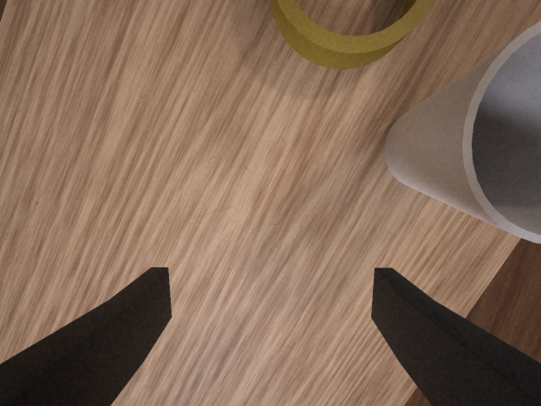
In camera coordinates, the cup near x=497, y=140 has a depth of 14.6 centimetres.
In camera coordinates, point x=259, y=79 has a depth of 16.5 centimetres.
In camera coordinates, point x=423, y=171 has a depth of 11.8 centimetres.
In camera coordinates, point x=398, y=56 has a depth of 16.2 centimetres.
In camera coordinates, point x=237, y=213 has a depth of 17.9 centimetres.
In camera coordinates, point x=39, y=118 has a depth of 17.1 centimetres.
